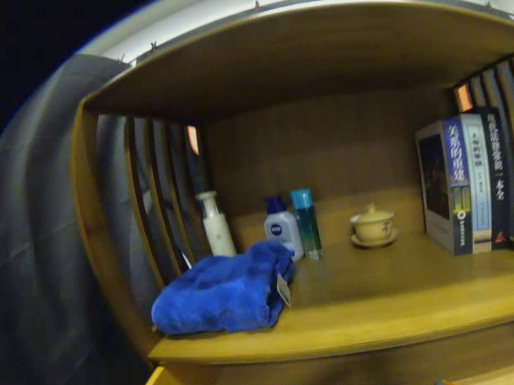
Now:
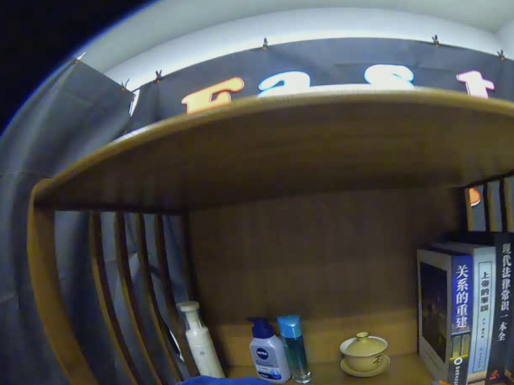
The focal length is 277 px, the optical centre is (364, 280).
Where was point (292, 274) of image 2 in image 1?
[302, 162]
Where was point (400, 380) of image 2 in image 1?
[408, 251]
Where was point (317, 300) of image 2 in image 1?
[327, 183]
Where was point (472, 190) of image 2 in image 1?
[460, 89]
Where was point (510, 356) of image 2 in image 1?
[512, 219]
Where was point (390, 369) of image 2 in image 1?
[398, 241]
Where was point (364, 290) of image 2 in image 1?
[369, 172]
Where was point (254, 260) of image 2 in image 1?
[267, 154]
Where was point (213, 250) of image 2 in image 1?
[228, 151]
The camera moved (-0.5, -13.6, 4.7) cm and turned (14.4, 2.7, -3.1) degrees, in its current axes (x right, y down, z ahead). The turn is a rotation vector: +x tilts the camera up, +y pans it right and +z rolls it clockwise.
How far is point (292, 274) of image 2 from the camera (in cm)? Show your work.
Same point in image 1: (302, 162)
Lens distortion: too large to triangulate
Depth ~ 50.5 cm
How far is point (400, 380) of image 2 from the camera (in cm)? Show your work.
Same point in image 1: (408, 251)
Lens distortion: too large to triangulate
Depth ~ 45.5 cm
